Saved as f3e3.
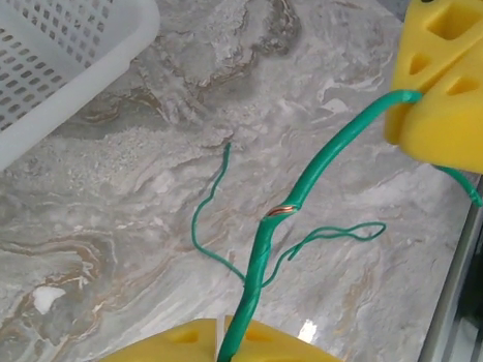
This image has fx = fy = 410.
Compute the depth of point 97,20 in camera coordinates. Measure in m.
0.318 metres
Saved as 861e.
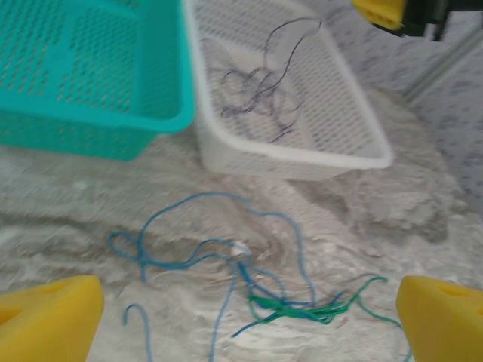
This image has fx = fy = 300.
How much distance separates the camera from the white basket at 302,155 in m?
0.299 metres
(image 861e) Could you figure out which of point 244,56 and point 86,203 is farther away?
point 244,56
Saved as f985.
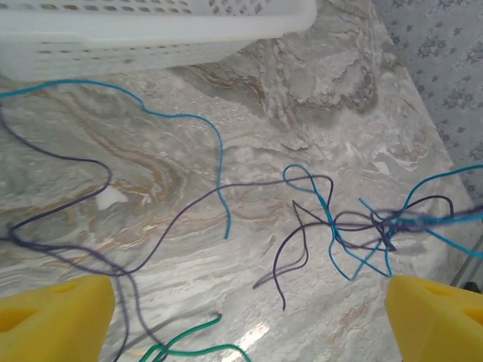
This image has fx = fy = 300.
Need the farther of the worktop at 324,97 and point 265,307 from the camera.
the worktop at 324,97
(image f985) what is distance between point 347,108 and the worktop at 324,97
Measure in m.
0.043 metres
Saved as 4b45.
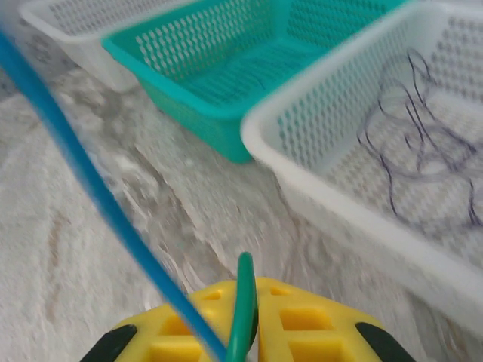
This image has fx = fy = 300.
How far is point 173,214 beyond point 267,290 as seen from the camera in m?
0.229 metres
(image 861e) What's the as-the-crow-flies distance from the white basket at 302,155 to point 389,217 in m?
0.274 metres
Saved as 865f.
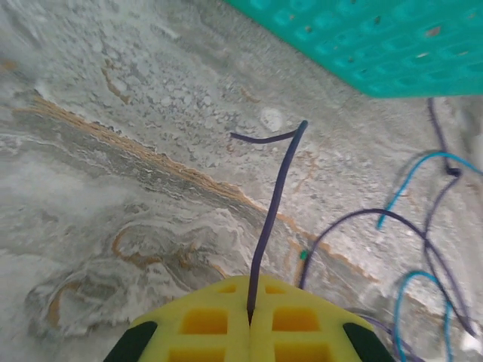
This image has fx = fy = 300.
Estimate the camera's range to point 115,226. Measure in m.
0.100 metres
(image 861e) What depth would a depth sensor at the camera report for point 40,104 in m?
0.203 metres
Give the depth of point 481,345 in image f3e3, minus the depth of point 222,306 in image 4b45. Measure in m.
0.346 metres
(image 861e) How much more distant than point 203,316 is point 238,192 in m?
0.097 metres
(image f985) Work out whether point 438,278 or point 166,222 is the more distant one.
point 438,278
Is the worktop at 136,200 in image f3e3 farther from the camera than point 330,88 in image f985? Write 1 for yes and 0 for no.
0
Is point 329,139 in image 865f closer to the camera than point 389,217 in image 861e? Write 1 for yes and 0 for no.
1
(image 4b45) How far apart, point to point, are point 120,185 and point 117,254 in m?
0.092 metres
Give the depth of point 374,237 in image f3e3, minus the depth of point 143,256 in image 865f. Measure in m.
0.319 metres
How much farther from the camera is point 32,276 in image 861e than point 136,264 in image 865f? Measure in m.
0.136 metres
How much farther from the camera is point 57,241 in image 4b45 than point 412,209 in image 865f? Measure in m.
0.138 metres
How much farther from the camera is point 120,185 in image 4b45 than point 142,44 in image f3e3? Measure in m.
0.065 metres
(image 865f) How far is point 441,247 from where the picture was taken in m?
0.168 metres
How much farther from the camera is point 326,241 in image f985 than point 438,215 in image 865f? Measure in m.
0.155 metres
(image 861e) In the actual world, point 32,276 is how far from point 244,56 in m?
0.457 metres
